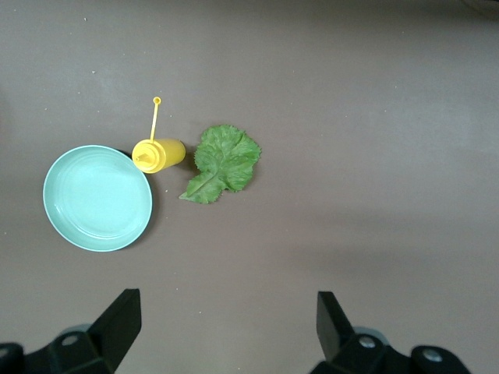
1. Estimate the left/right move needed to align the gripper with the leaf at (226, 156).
left 31 mm
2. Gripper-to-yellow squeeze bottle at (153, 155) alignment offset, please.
left 120 mm; up 76 mm
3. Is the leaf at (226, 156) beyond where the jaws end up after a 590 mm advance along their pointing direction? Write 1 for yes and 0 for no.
0
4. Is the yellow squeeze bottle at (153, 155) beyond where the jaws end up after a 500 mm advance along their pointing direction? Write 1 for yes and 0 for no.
0
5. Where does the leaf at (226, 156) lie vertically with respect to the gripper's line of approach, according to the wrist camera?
up 73 mm
